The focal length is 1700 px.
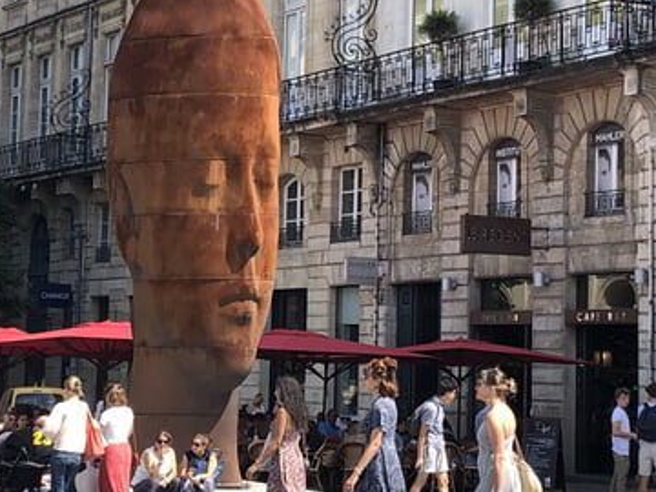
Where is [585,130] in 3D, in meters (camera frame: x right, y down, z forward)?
(4.41, -1.98, 28.90)

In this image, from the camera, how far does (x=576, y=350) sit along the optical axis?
29.1m

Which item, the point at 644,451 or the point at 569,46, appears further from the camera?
the point at 569,46

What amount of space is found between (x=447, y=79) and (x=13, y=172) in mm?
19739

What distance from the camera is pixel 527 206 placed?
3008 cm

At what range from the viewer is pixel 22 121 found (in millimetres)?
49026

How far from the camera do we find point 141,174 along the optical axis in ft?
67.0

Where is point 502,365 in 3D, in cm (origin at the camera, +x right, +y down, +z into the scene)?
(309, 212, 3005)

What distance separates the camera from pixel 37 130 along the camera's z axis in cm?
4845

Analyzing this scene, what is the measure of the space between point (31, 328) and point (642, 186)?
23394 mm

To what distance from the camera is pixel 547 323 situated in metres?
29.2

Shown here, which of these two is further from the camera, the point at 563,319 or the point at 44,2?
the point at 44,2

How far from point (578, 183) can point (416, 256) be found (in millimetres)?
4655

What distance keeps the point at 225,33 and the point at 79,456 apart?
553 centimetres

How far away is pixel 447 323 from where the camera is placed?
31.7 m

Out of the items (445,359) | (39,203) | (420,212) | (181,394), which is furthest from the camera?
(39,203)

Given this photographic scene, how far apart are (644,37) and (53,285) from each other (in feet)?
68.9

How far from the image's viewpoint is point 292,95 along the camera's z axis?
36.1 m

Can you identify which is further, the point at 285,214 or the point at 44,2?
the point at 44,2

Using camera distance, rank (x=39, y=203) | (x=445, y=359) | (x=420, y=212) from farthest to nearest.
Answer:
1. (x=39, y=203)
2. (x=420, y=212)
3. (x=445, y=359)

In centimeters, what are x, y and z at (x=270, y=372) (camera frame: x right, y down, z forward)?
(-126, 278, 3733)

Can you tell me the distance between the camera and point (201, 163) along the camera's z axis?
66.0 ft

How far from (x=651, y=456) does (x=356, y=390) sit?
1181 centimetres
